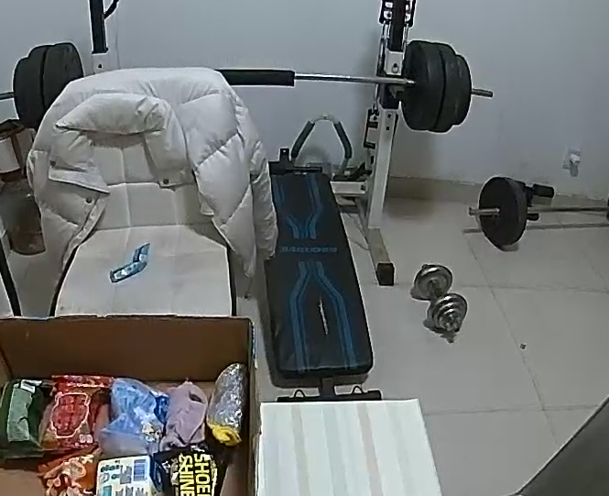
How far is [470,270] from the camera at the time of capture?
211.6 centimetres

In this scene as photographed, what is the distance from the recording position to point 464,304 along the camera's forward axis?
179.6 centimetres

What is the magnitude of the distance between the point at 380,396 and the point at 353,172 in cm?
102.0

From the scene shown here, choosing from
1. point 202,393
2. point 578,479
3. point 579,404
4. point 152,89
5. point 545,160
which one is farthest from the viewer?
point 545,160

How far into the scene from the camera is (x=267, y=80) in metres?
1.75

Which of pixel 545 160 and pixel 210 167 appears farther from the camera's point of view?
pixel 545 160

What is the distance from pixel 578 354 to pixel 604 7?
4.757ft

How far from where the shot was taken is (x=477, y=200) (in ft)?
8.15

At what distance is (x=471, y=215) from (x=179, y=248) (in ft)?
4.89

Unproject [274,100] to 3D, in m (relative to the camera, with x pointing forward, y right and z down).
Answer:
(2.105, -0.102, -0.564)

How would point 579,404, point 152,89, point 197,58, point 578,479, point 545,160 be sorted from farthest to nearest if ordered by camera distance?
1. point 545,160
2. point 197,58
3. point 579,404
4. point 152,89
5. point 578,479

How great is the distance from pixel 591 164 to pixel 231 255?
193.3 cm

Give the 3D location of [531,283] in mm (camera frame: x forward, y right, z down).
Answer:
(2102, 896, 107)

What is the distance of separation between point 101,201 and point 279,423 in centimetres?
94.6

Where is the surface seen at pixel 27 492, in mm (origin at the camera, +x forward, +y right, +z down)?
(527, -304, 263)

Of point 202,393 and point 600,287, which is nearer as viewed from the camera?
point 202,393

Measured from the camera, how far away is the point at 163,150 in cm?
135.7

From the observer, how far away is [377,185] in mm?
2115

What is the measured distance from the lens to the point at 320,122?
2169 millimetres

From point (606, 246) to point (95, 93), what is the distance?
2.26 meters

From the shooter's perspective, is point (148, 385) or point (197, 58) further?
point (197, 58)

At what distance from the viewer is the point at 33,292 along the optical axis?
1809mm

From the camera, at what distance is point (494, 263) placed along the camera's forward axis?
217.3 cm
